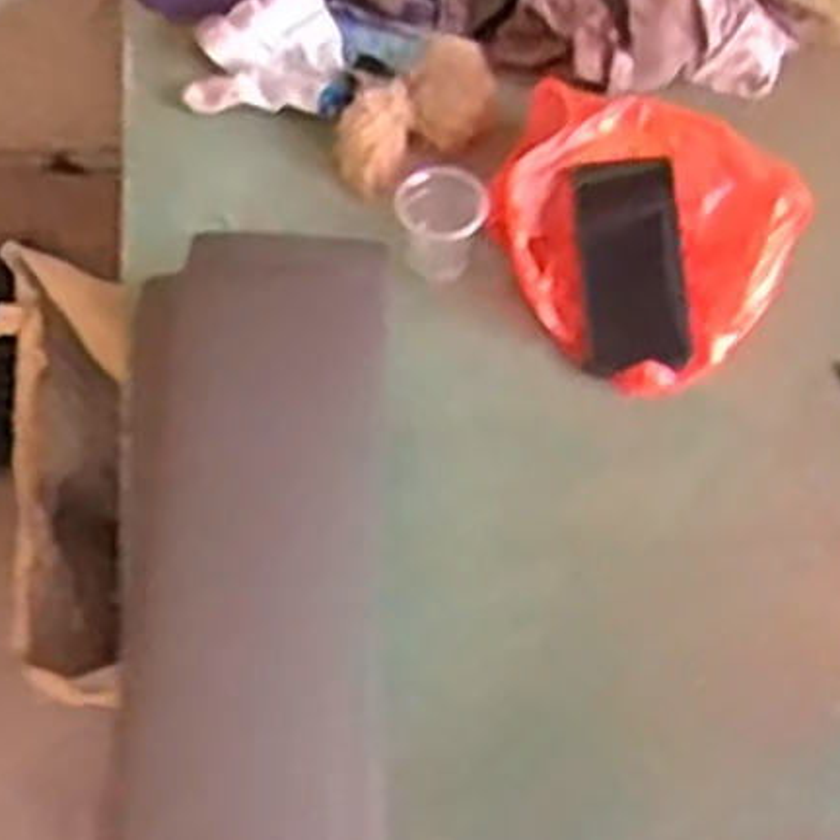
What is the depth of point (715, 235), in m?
0.987
